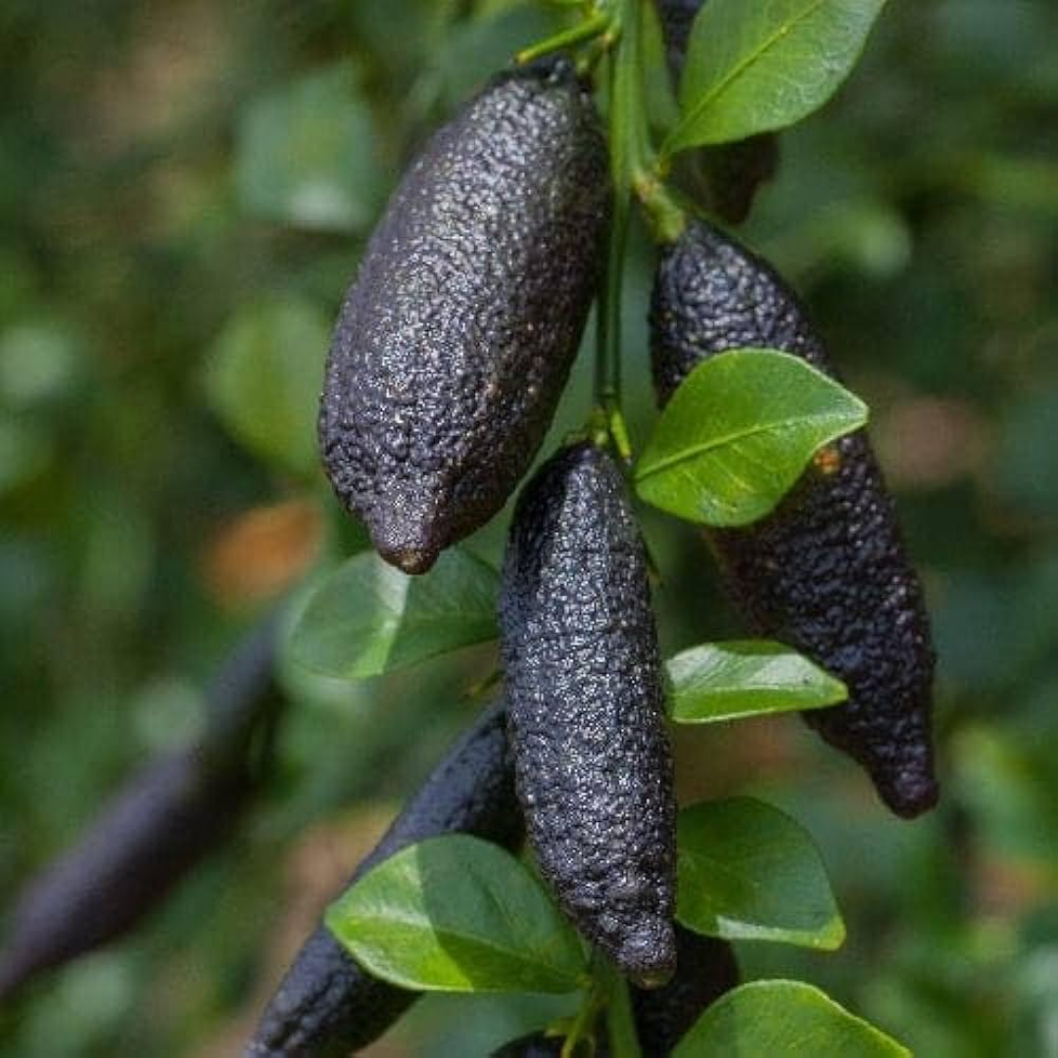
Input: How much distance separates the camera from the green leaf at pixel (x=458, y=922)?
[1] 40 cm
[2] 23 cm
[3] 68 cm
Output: 1
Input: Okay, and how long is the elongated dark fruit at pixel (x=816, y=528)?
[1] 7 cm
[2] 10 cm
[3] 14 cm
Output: 1
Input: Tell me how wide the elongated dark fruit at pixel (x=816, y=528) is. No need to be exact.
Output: 2 cm
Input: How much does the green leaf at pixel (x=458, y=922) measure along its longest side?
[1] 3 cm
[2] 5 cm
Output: 1
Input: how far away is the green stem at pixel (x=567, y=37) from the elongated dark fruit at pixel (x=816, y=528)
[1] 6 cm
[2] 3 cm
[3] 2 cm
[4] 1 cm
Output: 1
